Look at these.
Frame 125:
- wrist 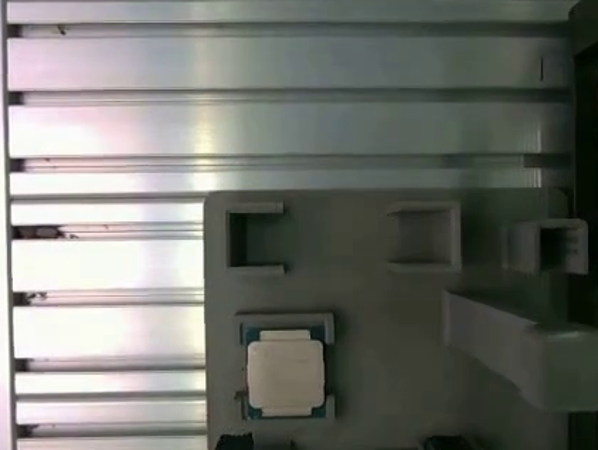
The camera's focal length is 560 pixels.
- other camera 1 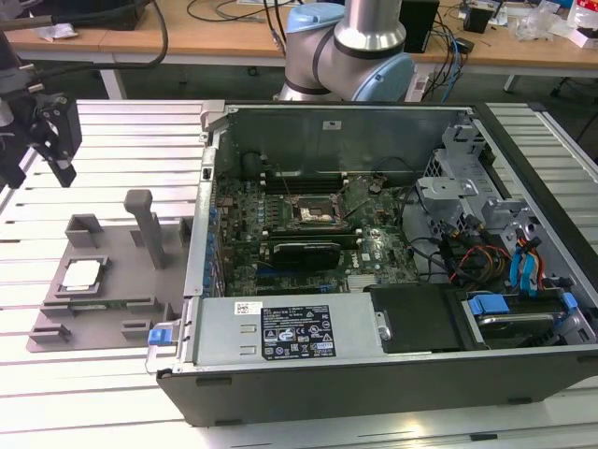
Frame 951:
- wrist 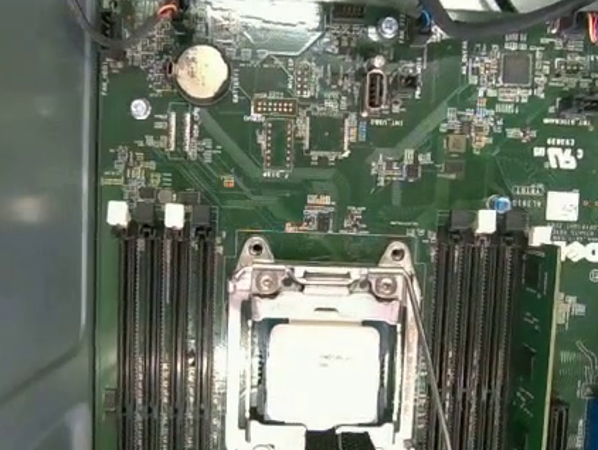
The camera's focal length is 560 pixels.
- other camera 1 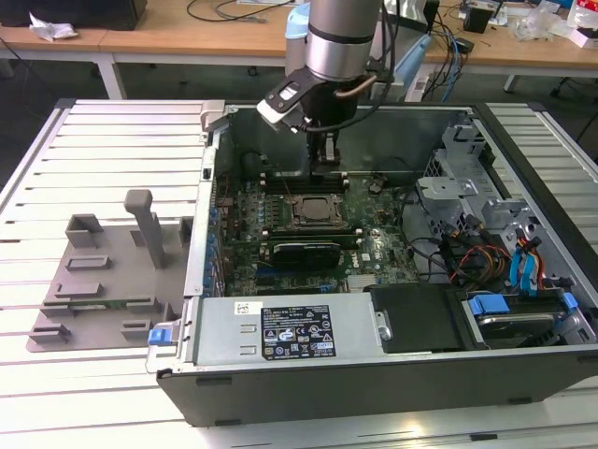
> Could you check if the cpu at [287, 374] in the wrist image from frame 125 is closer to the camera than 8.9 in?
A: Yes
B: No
B: No
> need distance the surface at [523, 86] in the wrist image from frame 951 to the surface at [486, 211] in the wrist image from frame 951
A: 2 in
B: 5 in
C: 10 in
A: 2 in
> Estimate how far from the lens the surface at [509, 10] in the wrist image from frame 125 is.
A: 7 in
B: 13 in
B: 13 in
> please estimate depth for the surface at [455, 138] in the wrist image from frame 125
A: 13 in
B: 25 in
A: 13 in
